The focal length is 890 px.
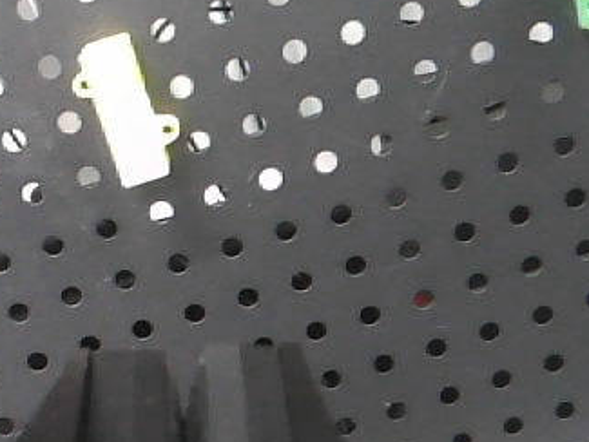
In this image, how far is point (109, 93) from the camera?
0.703 ft

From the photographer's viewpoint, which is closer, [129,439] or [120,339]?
[129,439]

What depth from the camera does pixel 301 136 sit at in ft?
0.792

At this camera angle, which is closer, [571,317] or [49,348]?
[49,348]

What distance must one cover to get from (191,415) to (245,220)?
14.8 cm

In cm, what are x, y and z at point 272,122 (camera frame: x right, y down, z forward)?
(-0.6, -2.6, 23.9)

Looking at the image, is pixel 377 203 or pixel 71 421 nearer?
pixel 71 421

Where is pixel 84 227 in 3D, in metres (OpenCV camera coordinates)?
(-0.057, 0.002, 0.240)

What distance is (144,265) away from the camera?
24.5 cm

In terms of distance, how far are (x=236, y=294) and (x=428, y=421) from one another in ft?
0.229

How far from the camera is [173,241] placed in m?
0.245

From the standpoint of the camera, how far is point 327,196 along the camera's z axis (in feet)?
0.812

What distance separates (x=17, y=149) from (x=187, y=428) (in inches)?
5.97

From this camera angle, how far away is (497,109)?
0.252 metres

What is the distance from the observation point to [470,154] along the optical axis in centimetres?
25.0

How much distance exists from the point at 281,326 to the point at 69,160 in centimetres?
7.6

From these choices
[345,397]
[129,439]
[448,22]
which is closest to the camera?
[129,439]

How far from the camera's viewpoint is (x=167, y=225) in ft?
0.797

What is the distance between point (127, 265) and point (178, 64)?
0.057 metres

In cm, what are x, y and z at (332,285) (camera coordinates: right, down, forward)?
(1.1, 1.8, 25.5)

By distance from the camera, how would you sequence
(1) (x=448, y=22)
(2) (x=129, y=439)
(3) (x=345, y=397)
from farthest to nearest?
(3) (x=345, y=397) → (1) (x=448, y=22) → (2) (x=129, y=439)

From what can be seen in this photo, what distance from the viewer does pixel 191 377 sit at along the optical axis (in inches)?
10.17

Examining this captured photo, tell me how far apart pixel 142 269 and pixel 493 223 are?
98 millimetres
